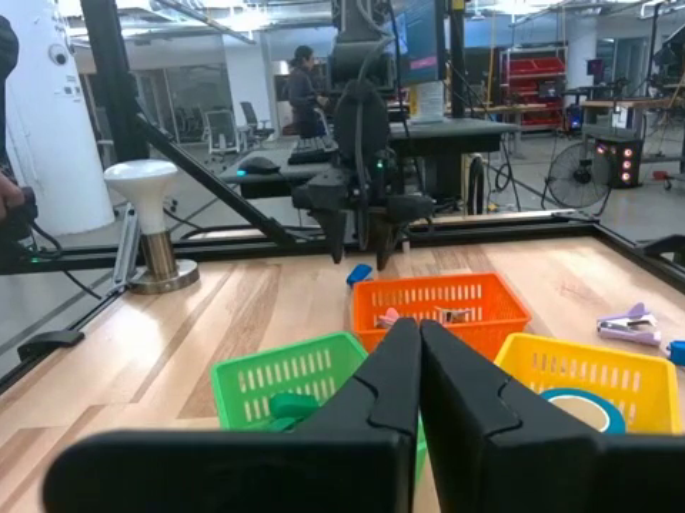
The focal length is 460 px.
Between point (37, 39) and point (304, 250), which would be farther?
point (37, 39)

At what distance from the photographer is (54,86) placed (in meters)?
3.265

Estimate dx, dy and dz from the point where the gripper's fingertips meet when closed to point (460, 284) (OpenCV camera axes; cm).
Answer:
(10.7, 1.0, 37.5)

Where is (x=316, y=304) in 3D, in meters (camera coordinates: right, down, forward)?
(-0.032, 0.060, 0.583)

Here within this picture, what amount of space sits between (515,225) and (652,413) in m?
0.521

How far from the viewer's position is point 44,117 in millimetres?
3281

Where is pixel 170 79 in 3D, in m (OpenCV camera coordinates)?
(-1.474, -1.529, 4.085)

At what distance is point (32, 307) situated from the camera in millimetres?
2566

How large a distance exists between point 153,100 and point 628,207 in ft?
12.952

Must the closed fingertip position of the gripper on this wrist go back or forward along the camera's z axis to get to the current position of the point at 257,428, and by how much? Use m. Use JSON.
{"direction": "forward", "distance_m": 0.249}

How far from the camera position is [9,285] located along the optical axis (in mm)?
2926

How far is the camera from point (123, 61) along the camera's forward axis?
0.677m

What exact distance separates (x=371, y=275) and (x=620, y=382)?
37.7 cm

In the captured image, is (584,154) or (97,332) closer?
(97,332)

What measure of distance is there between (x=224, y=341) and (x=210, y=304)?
11.0 centimetres

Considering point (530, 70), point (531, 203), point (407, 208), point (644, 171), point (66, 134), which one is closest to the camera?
point (407, 208)

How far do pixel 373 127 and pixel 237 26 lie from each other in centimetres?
401.2

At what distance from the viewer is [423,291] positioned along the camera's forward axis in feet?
1.588

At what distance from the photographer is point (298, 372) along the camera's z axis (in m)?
0.377

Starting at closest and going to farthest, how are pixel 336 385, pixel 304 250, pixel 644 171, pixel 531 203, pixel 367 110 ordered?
pixel 336 385 < pixel 367 110 < pixel 304 250 < pixel 531 203 < pixel 644 171

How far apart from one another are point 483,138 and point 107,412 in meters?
1.019

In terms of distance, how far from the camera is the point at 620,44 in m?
3.768

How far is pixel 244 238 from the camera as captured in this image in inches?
32.07

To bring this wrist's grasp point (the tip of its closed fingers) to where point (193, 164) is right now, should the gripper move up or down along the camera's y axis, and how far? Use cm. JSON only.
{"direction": "up", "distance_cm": 16.1}

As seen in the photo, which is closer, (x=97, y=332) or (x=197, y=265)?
(x=97, y=332)

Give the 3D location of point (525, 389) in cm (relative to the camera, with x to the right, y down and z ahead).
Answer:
(2.7, 2.0, 6.7)

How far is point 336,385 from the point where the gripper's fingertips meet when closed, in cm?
29.4
